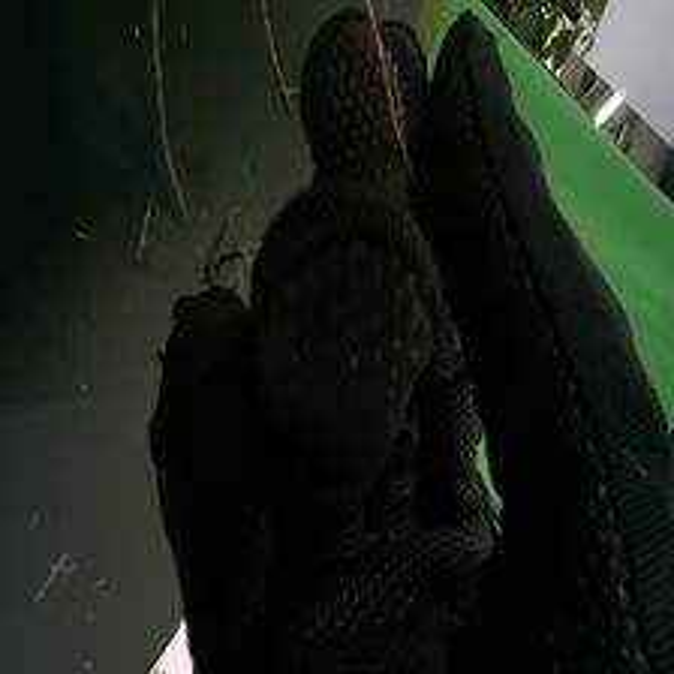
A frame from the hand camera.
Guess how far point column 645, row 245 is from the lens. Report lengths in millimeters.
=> 1151
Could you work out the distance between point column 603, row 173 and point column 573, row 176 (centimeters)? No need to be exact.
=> 9
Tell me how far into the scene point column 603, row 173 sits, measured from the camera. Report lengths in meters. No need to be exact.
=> 1.13
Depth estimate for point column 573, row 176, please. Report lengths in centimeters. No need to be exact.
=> 115
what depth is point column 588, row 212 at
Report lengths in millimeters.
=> 1156
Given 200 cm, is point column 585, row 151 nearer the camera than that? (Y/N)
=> Y
